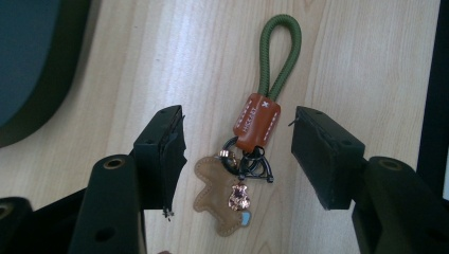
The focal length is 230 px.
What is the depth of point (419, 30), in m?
0.175
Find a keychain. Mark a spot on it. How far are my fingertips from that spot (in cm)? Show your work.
Where the fingertips would meet: pixel (234, 117), depth ≈ 10.8 cm
Keychain: pixel (223, 170), depth ≈ 16.6 cm
Forward = object depth - fingertip depth = 16.6 - 10.8 = 5.8 cm
Right of the fingertips ≈ -0.5 cm
Down from the fingertips ≈ 3.6 cm
Total distance = √(forward² + right² + down²) = √(5.8² + (-0.5)² + 3.6²) = 6.8 cm
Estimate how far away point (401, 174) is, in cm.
6.9
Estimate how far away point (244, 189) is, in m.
0.165
